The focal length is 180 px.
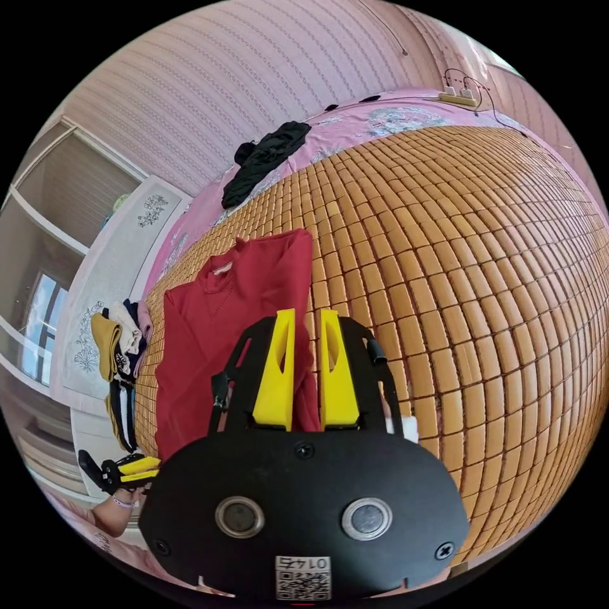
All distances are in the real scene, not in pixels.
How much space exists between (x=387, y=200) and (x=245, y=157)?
3.211 feet

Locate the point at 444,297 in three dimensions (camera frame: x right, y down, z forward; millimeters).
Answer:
(156, -14, 163)

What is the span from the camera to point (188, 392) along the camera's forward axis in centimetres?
30.2

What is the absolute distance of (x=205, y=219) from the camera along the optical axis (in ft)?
2.473

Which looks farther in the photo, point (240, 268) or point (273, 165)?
point (273, 165)

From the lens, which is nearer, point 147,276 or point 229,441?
point 229,441

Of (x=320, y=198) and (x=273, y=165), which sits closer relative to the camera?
(x=320, y=198)

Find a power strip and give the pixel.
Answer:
(460, 95)

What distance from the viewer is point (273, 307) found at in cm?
27.1

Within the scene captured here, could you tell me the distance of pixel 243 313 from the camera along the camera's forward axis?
30.6 cm

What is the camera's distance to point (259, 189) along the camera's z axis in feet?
1.782

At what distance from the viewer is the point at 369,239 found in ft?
0.793

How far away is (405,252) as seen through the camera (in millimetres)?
205

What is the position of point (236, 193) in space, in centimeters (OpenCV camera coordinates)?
(-25.9, -44.1, 55.9)

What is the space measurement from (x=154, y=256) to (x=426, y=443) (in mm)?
1706

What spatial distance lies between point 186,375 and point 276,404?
371 mm

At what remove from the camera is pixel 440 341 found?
15.2cm

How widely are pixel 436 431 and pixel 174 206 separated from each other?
82.12 inches
